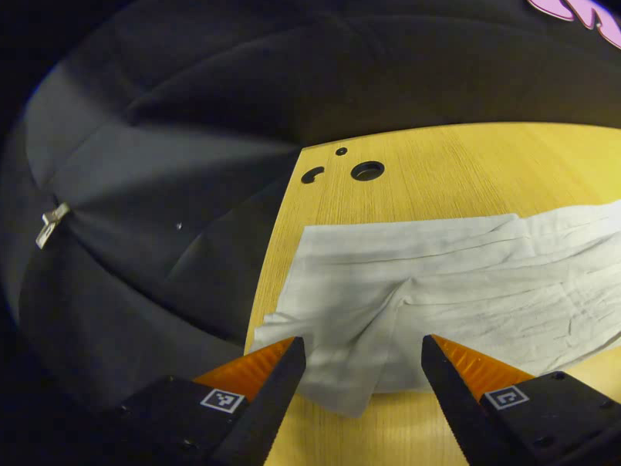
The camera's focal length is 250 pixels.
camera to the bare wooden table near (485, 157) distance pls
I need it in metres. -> 0.293 m
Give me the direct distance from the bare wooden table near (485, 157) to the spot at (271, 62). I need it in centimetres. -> 37.6 cm
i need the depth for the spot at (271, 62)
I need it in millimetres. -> 291 mm
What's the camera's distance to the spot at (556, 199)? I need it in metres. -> 0.192 m
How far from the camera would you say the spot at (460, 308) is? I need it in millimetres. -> 168 mm
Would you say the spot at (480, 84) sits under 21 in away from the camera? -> yes
